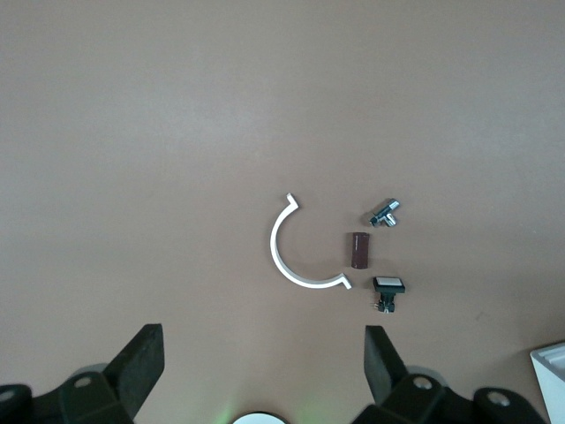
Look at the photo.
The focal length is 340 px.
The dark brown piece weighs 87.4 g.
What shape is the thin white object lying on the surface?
It is a curved arc, like a partial ring or a letter C.
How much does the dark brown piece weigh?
The dark brown piece weighs 87.4 g.
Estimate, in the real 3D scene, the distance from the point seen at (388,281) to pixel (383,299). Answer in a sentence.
Measured point to point, the point seen at (388,281) and pixel (383,299) are 1.4 in apart.
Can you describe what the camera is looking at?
Several small objects lie on a plain greyish-beige surface, including a white piece, a dark brown piece and two items with shiny metallic parts. Black gripper fingers reach in from the bottom left and bottom right. Part of a pale container-like object shows at the right edge, and a white rounded thing is partly visible at the bottom.
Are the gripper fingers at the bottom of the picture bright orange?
No, the gripper fingers are black.
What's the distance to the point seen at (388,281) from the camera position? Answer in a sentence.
The camera sees the point seen at (388,281) at a depth of 24.0 in.
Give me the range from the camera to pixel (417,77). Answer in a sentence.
Pixel (417,77) lies at roughly 22.5 in from the camera.
